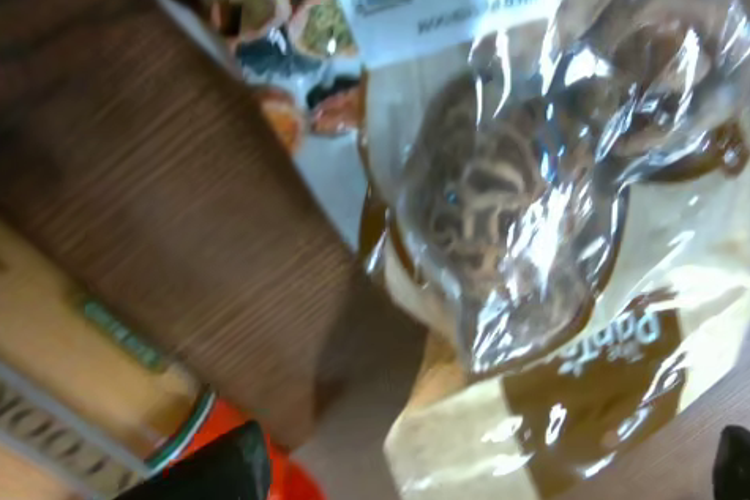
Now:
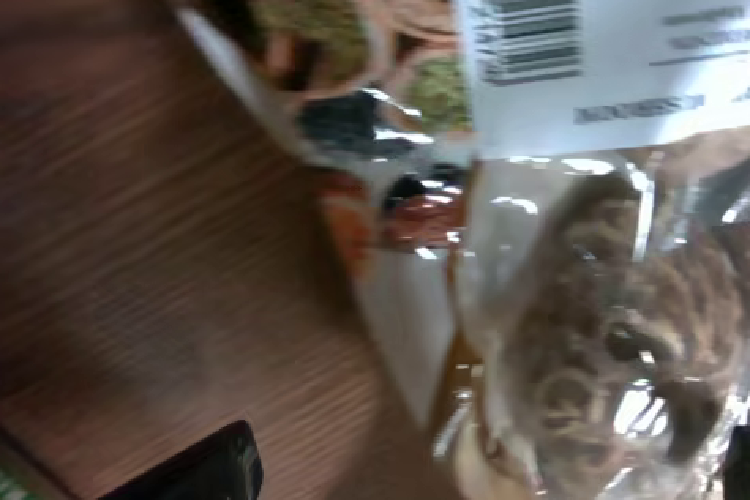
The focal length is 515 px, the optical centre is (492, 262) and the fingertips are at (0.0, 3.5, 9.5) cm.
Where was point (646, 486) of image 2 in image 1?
[525, 287]
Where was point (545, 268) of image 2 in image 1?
[433, 141]
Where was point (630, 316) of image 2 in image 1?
[482, 163]
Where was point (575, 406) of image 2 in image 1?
[453, 228]
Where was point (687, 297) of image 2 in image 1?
[527, 148]
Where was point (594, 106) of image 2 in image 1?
[428, 19]
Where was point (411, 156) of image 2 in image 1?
[319, 71]
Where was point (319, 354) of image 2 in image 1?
[301, 231]
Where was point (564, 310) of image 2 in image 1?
[445, 168]
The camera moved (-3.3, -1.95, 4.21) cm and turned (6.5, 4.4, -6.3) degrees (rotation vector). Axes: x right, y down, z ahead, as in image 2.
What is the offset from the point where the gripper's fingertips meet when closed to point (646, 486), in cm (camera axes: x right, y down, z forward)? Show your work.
Match in image 1: (525, 287)
Lens distortion: small
Without the rotation = (525, 287) rotated by (-6.5, -4.4, 6.3) degrees = (479, 347)
Disparity in x = 479 − 646 = -167 px
Pixels from centre = 479 − 492 = -13 px
Depth = (focal length × move right − pixels from centre × move ahead) ÷ disparity = (515 × (-3.3) − (-13) × 4.21) ÷ (-167) = (-1699.5 − (-54.73)) ÷ (-167) = -1644.77 ÷ (-167) = 9.8 cm
Right of the camera = (x − centre x) × depth ÷ focal length = (646 − 492) × 9.8 ÷ 515 = 2.9 cm
Down from the camera = (y − centre y) × depth ÷ focal length = (486 − 262) × 9.8 ÷ 515 = 4.3 cm
Offset = (right, down, depth) − fingertips = (2.9, 4.3, 9.8) − (0.0, 3.5, 9.5) = (2.9, 0.8, 0.3) cm
Is that point where the fingertips would close? maybe
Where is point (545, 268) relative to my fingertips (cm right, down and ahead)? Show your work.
Match in image 1: (433, 141)
Lens distortion: small
Without the rotation = (433, 141) rotated by (-6.5, -4.4, 6.3) degrees = (405, 192)
Disparity in x = 405 − 545 = -140 px
Pixels from centre = 405 − 492 = -87 px
Depth = (focal length × move right − pixels from centre × move ahead) ÷ disparity = (515 × (-3.3) − (-87) × 4.21) ÷ (-140) = (-1699.5 − (-366.27)) ÷ (-140) = -1333.23 ÷ (-140) = 9.5 cm
Right of the camera = (x − centre x) × depth ÷ focal length = (545 − 492) × 9.5 ÷ 515 = 1.0 cm
Down from the camera = (y − centre y) × depth ÷ focal length = (268 − 262) × 9.5 ÷ 515 = 0.1 cm
Offset = (right, down, depth) − fingertips = (1.0, 0.1, 9.5) − (0.0, 3.5, 9.5) = (1.0, -3.4, 0.0) cm
Is that point where the fingertips would close? no
